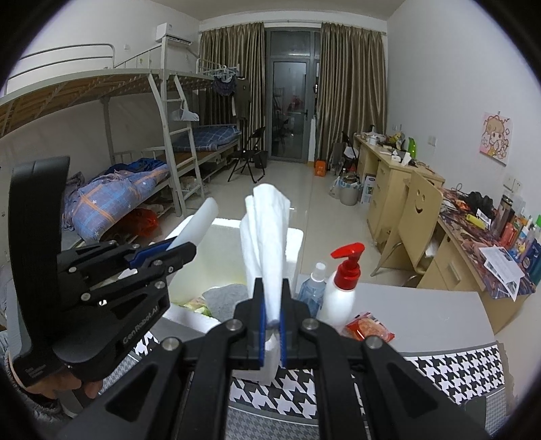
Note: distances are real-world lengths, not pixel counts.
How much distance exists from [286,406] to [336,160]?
3273 millimetres

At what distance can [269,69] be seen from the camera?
111.71 inches

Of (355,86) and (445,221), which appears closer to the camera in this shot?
(445,221)

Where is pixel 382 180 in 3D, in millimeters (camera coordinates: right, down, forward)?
(973, -438, 1580)

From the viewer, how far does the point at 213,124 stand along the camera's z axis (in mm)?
3426

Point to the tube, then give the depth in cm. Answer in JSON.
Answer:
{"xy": [203, 220], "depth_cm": 20.3}

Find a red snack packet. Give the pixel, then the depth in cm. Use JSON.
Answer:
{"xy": [370, 330], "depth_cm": 28.8}

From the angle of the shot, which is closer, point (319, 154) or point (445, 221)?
point (445, 221)

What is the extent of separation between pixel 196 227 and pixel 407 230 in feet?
3.869

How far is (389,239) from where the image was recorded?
1314mm

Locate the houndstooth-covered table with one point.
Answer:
[450,369]

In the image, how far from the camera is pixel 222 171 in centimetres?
323.7

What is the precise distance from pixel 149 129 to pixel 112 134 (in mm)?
685

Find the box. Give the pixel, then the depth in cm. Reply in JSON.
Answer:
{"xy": [294, 244], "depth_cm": 25.6}

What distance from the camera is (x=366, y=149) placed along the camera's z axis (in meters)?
2.189

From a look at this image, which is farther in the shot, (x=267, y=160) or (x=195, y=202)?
(x=267, y=160)

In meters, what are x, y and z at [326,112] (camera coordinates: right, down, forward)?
(0.925, -1.954, 2.952)

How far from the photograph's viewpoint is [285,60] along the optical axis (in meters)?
2.728

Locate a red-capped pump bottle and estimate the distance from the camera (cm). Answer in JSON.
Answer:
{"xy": [342, 288], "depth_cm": 21.3}

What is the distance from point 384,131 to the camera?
2846mm

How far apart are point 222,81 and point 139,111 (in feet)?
3.905

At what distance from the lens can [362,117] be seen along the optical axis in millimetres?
2844

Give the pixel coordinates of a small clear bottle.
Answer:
[313,288]
